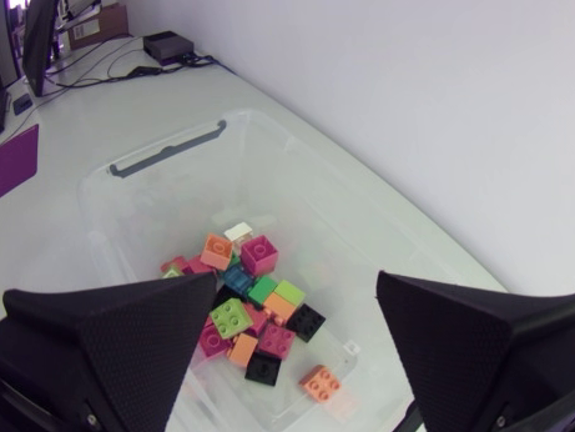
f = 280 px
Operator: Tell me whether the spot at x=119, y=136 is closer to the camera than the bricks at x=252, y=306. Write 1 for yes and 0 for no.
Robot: 0
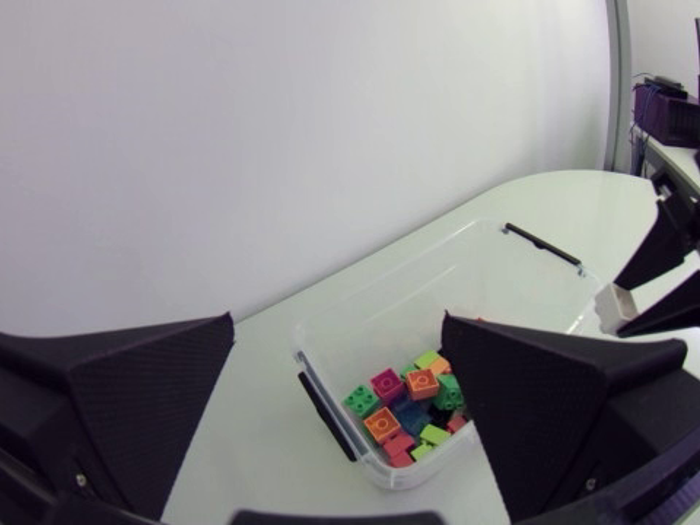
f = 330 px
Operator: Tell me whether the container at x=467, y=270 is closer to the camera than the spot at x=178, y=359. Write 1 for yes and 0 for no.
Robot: 0
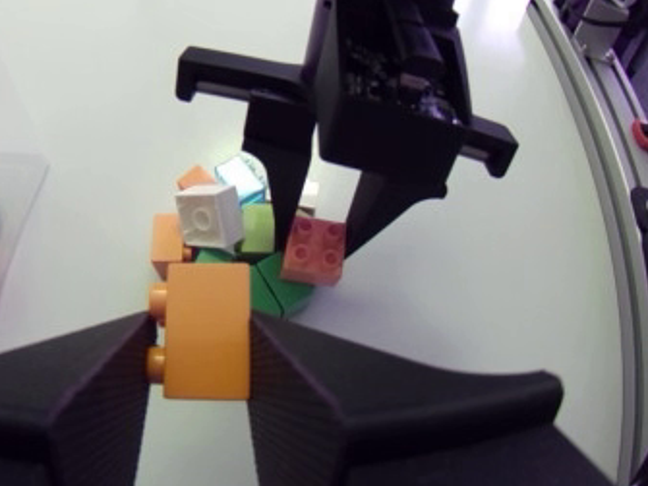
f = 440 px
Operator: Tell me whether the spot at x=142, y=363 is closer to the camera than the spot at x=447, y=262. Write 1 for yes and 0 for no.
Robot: 1
